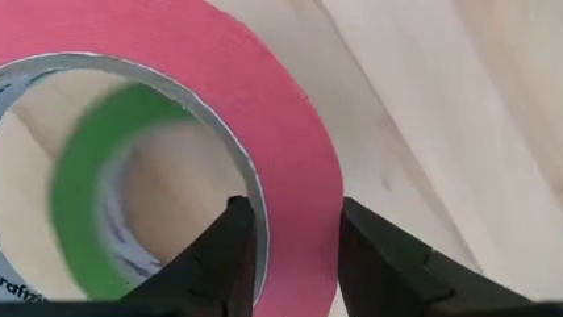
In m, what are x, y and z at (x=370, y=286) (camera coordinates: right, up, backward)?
(0.016, -0.024, -0.081)

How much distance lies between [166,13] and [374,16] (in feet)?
0.391

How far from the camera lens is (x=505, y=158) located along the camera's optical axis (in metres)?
0.196

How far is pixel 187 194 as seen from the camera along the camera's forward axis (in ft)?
0.622

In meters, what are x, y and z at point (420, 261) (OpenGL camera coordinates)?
(0.023, -0.017, -0.073)

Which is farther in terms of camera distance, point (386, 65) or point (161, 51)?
point (386, 65)

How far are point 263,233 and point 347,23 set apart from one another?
0.384ft

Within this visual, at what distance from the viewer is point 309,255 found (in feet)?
0.314

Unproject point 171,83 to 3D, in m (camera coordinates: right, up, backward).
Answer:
(-0.022, 0.015, -0.084)

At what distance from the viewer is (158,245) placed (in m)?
0.194

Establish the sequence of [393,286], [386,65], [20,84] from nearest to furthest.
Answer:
[393,286] → [20,84] → [386,65]

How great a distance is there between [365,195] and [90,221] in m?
0.118

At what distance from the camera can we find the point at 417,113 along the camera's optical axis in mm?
189

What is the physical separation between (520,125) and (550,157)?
21 mm

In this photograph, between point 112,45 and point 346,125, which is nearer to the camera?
point 112,45

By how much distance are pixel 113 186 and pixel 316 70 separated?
0.101 meters

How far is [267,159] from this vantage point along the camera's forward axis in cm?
9.0

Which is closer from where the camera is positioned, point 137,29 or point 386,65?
point 137,29

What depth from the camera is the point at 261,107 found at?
8.7 cm

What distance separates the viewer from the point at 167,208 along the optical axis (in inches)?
7.50

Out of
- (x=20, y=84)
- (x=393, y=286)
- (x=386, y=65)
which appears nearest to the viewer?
(x=393, y=286)

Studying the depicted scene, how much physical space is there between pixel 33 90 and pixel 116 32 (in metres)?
0.121

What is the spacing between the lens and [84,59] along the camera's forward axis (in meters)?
0.082
